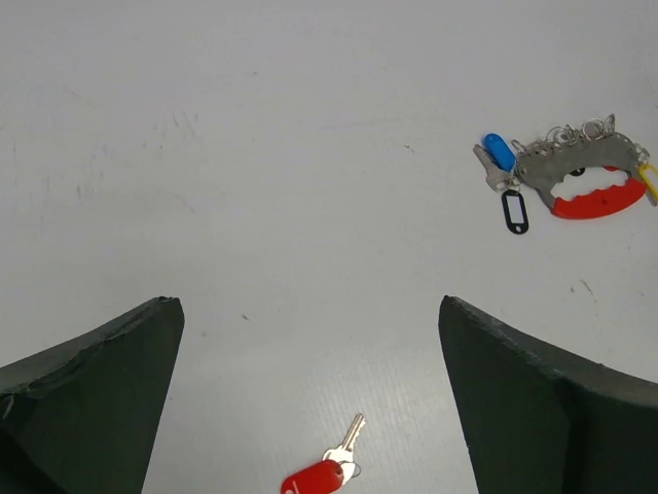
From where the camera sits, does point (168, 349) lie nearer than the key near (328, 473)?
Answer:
yes
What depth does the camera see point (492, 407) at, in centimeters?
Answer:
10.5 centimeters
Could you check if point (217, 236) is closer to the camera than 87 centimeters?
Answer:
yes
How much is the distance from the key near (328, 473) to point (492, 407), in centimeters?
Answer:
27.0 centimeters
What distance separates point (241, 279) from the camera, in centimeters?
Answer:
39.2 centimeters
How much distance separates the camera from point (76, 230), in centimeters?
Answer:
38.9 centimeters
